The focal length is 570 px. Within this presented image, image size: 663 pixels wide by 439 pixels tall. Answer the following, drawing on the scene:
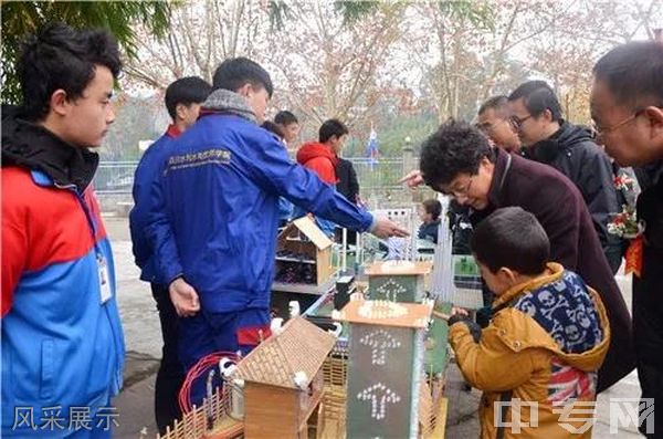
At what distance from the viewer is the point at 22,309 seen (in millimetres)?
1321

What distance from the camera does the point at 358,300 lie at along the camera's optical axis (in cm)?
149

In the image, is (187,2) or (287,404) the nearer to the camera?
(287,404)

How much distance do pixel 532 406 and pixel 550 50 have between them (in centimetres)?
1134

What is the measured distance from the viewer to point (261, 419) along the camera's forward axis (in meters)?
1.40

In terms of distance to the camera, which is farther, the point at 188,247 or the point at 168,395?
the point at 168,395

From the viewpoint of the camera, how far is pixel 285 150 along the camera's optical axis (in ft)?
6.77

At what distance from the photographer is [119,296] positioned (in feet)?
19.5

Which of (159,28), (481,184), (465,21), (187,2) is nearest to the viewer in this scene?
(481,184)

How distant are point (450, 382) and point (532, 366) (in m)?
2.25

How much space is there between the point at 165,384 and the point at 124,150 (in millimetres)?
17630

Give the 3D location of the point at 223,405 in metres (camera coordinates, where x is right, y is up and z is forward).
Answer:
(-0.30, -0.51, 1.56)

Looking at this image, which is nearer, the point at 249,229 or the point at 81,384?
the point at 81,384

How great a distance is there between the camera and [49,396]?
4.49 ft

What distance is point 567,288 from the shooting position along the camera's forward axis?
158cm

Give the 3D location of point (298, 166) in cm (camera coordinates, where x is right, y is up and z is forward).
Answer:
(-12, 19, 204)

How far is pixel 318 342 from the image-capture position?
159 cm

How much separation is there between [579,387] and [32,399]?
4.73 ft

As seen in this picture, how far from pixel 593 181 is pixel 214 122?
6.37 feet

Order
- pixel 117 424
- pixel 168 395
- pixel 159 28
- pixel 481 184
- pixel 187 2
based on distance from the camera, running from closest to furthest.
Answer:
pixel 481 184
pixel 168 395
pixel 117 424
pixel 159 28
pixel 187 2

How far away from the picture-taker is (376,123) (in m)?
15.6

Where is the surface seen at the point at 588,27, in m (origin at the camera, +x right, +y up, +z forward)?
(4.83, 3.62, 10.64)

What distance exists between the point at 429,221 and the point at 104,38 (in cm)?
431
